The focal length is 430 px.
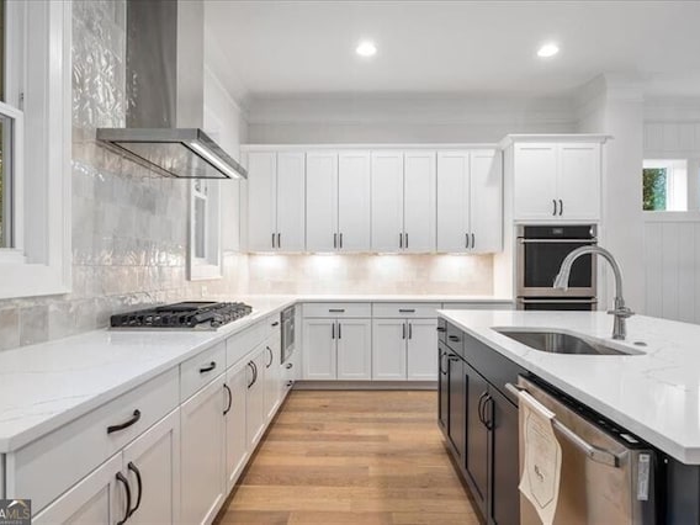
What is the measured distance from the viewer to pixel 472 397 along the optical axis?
2148 mm

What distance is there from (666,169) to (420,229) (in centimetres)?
311

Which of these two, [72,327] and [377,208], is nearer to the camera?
[72,327]

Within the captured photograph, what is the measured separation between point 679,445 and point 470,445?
155 centimetres

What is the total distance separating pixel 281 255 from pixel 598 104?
3820 millimetres

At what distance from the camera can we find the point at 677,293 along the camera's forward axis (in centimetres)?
496

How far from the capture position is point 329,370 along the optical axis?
14.5ft

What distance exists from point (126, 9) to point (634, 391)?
2.86 meters

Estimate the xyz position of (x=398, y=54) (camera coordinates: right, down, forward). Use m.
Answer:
(0.44, -1.89, 3.88)

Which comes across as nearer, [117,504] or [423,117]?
[117,504]

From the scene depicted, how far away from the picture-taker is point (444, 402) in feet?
9.39

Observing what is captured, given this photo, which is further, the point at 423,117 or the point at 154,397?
the point at 423,117

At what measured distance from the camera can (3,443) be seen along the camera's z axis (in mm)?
781

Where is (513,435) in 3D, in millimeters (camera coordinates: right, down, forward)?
(600, 636, 1563)

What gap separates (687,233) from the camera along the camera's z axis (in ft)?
16.2

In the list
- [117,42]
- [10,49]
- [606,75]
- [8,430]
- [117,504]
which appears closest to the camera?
[8,430]

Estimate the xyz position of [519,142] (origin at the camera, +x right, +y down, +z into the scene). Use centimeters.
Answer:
(173, -122, 433)

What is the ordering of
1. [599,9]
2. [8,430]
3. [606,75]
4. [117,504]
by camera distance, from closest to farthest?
[8,430] < [117,504] < [599,9] < [606,75]

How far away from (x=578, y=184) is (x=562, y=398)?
3729 mm

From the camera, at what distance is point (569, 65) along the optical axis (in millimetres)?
4124

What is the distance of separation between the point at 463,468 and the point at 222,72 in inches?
149

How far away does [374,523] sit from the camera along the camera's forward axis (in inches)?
83.1

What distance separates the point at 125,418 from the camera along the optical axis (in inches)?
45.9
